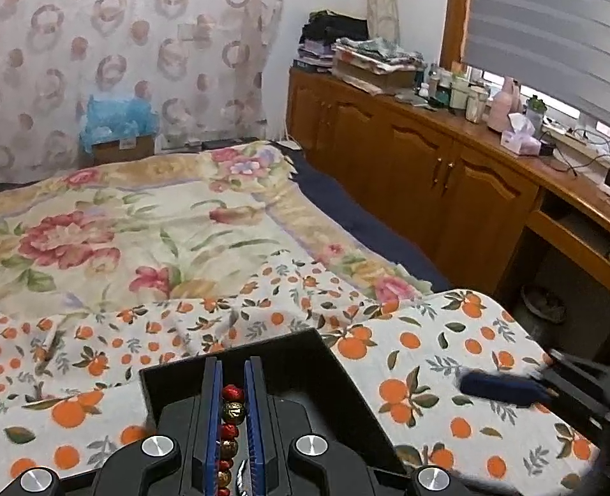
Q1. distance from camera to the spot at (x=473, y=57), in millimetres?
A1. It's roughly 1676 millimetres from the lens.

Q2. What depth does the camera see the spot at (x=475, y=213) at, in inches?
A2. Depth: 54.0 inches.

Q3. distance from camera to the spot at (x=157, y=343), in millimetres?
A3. Roughly 634 millimetres.

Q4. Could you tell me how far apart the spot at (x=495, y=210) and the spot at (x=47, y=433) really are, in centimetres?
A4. That's roughly 141.2 centimetres.

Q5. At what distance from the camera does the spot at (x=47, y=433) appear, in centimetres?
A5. 21.5 centimetres from the camera.

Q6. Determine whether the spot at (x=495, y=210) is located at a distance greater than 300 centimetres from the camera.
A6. no

